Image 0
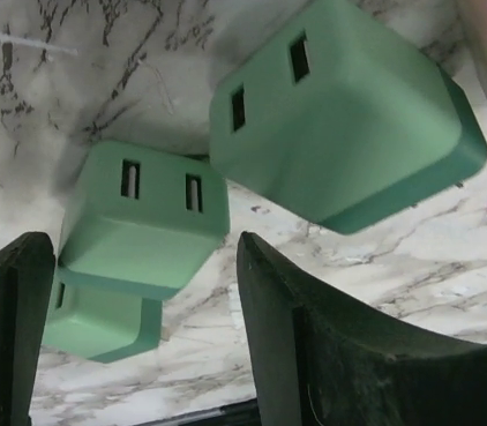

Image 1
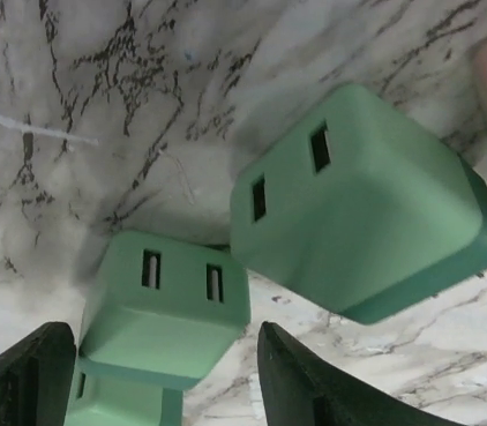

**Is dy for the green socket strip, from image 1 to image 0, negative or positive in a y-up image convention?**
positive

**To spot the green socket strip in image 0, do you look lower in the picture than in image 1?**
no

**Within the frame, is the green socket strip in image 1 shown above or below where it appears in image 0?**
below

